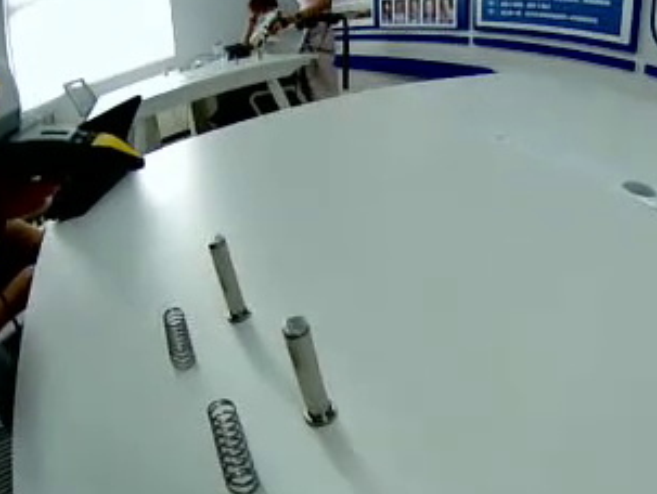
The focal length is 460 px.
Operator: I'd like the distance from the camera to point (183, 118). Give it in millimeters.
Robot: About 4570mm.
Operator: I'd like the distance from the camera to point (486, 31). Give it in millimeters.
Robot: About 2639mm.
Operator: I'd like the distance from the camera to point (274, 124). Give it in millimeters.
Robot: About 800mm.
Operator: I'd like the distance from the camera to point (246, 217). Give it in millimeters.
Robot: About 446mm.
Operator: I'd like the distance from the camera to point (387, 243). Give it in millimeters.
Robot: About 356mm.
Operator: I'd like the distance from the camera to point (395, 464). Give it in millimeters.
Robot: About 182mm.
